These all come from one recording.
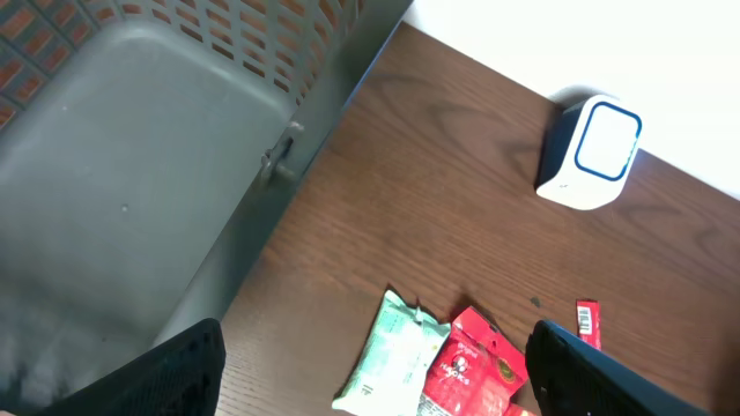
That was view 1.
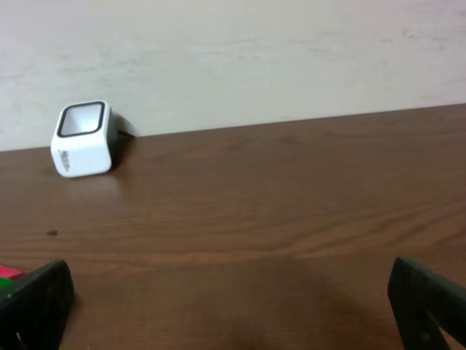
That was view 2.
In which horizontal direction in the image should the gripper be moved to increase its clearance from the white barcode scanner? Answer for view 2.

right

